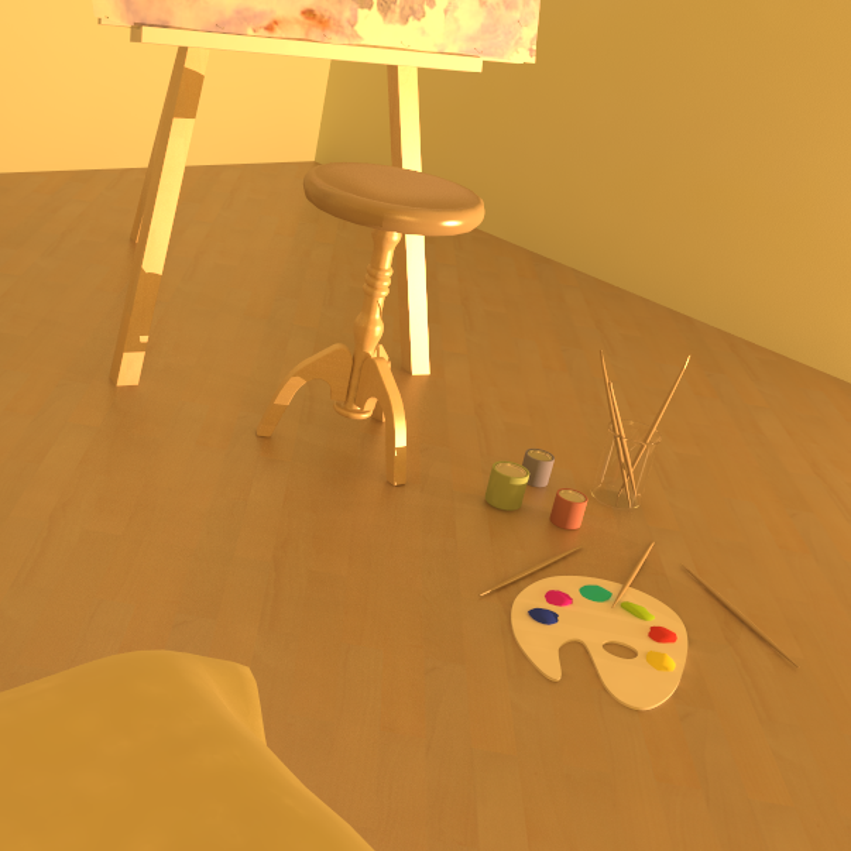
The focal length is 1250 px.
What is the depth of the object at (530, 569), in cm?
222.9
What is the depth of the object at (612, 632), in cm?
207.2
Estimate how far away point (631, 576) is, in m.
2.263
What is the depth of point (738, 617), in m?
2.193
